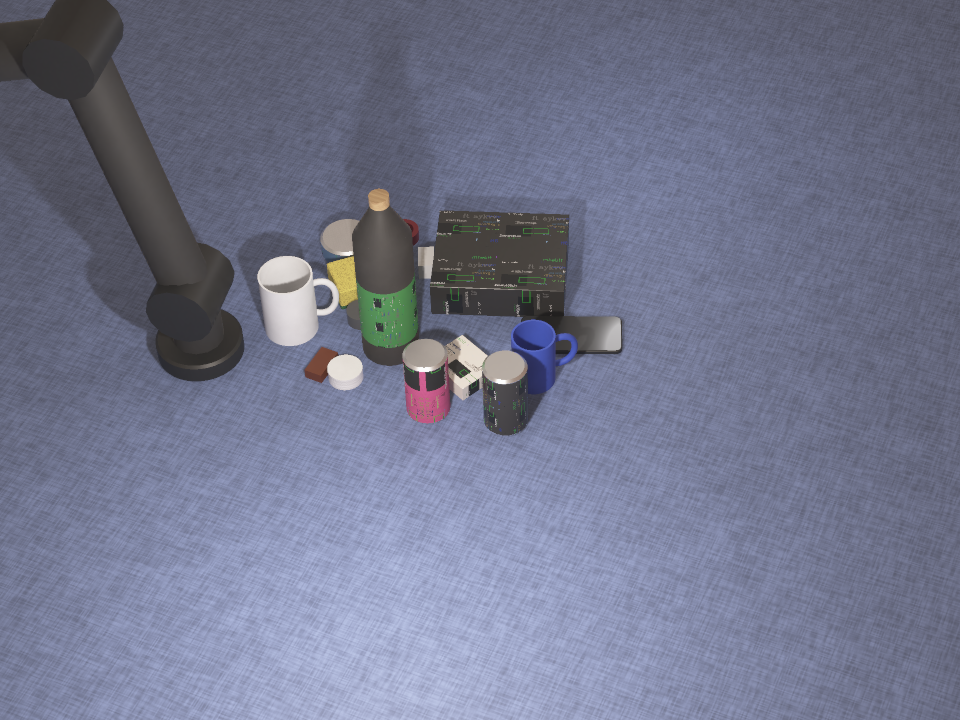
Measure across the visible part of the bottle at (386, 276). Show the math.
True size ≈ 8.7 cm
Endpoints: (356, 280), (414, 274)
Apparent size = √((414 − 356)² + (280 − 274)²) = 58 px
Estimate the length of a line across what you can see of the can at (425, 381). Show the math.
True size ≈ 6.4 cm
Endpoints: (404, 382), (448, 380)
Apparent size = √((448 − 404)² + (382 − 380)²) = 44 px
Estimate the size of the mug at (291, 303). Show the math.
True size ≈ 12.1 cm
Endpoints: (257, 276), (318, 324)
Apparent size = √((318 − 257)² + (324 − 276)²) = 78 px
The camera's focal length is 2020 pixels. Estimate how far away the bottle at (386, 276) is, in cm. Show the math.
Distance from the camera = focal length × true size / apparent size = 2020 × 8.7 / 58 = 303.0 cm
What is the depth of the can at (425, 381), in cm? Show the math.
Distance from the camera = focal length × true size / apparent size = 2020 × 6.4 / 44 = 293.8 cm
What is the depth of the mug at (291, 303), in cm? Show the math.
Distance from the camera = focal length × true size / apparent size = 2020 × 12.1 / 78 = 313.4 cm
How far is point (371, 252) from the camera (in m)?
2.927
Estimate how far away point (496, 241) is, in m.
3.191
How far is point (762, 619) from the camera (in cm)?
275.7
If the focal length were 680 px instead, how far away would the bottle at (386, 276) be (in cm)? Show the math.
Distance from the camera = focal length × true size / apparent size = 680 × 8.7 / 58 = 102.0 cm
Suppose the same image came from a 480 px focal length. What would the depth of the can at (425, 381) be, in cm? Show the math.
Distance from the camera = focal length × true size / apparent size = 480 × 6.4 / 44 = 69.8 cm
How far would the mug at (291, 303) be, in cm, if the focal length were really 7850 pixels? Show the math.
Distance from the camera = focal length × true size / apparent size = 7850 × 12.1 / 78 = 1217.8 cm
